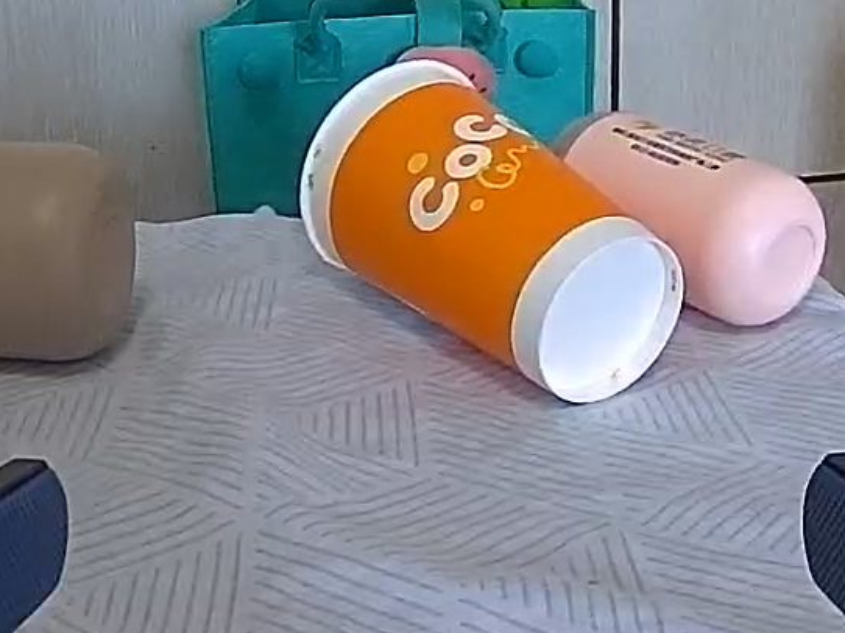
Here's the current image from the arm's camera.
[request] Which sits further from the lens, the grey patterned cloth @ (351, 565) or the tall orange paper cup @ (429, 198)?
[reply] The tall orange paper cup
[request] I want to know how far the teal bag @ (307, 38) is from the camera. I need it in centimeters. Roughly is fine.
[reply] About 83 centimeters
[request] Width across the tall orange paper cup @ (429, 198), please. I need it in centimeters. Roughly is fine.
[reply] About 7 centimeters
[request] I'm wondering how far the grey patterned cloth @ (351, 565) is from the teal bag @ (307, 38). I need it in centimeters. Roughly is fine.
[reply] About 59 centimeters
